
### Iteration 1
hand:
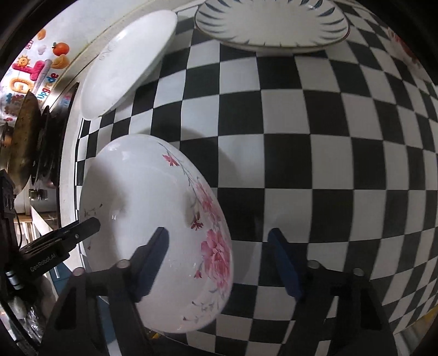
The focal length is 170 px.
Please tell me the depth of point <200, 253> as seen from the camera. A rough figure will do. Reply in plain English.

Point <200, 253> has a depth from the camera of 14 cm.


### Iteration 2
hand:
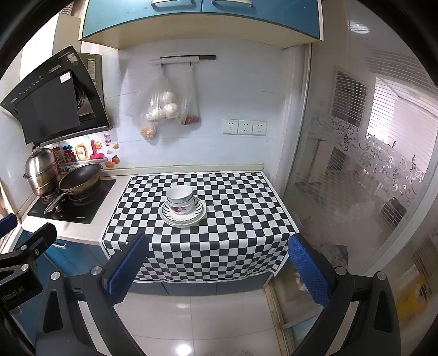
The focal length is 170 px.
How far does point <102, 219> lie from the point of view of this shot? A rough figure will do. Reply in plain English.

From the lens, point <102, 219> is about 67 cm away.

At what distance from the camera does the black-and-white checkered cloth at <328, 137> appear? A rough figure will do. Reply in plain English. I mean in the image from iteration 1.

Along the camera's viewing axis, the black-and-white checkered cloth at <328, 137> is 11 cm out.

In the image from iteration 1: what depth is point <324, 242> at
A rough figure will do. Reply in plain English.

The range from the camera to point <324, 242> is 12 cm.

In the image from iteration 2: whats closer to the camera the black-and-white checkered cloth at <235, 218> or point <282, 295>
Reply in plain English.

Comparing the black-and-white checkered cloth at <235, 218> with point <282, 295>, the nearer to the camera is the black-and-white checkered cloth at <235, 218>.

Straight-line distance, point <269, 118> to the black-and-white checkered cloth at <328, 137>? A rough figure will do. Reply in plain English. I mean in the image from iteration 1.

Point <269, 118> and the black-and-white checkered cloth at <328, 137> sit about 5 cm from each other.

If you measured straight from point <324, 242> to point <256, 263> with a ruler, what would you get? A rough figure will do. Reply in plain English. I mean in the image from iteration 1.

The straight-line distance between point <324, 242> and point <256, 263> is 6 cm.

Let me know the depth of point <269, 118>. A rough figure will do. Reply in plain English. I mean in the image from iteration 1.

Point <269, 118> has a depth from the camera of 13 cm.

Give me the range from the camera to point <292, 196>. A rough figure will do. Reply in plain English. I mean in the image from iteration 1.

The estimated depth of point <292, 196> from the camera is 12 cm.

